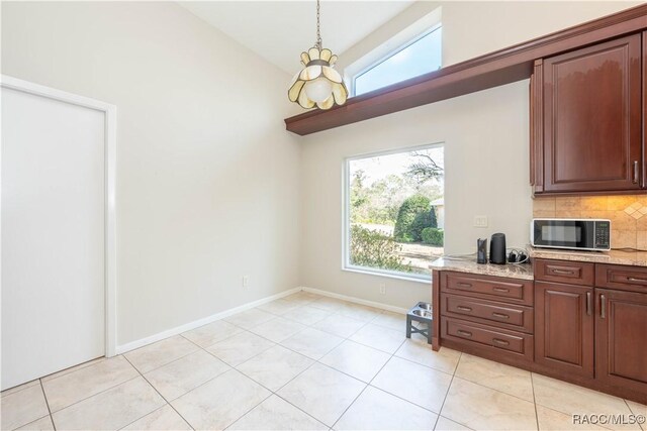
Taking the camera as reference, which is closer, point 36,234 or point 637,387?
point 637,387

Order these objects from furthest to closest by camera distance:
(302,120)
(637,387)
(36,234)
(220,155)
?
(302,120) → (220,155) → (36,234) → (637,387)

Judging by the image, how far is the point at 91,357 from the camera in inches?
91.6

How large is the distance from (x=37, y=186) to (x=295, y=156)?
3.01m

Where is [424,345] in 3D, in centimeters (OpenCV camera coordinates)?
(99, 129, 255)

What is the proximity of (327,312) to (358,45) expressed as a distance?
3.82 metres

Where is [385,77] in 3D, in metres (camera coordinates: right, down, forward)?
(0.87, -1.93, 3.60)

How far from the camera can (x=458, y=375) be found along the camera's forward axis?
207cm

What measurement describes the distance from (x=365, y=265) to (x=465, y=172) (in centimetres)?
187

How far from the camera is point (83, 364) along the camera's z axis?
226cm

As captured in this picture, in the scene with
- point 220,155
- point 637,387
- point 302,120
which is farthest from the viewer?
point 302,120

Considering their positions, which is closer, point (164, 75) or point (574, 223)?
point (574, 223)

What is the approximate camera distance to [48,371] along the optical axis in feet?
6.91

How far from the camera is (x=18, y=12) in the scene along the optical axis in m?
1.93

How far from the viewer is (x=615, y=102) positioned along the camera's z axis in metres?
1.93

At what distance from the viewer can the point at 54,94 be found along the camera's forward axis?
6.85ft

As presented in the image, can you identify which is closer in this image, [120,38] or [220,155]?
[120,38]

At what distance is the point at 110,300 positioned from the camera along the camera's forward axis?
2.38 metres

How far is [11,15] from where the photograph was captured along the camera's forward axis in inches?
75.2

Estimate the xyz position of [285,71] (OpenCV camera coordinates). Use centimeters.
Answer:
(-60, -229, 409)

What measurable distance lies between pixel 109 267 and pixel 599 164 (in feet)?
13.8

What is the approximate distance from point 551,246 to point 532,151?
0.85 m

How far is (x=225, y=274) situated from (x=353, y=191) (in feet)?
7.14
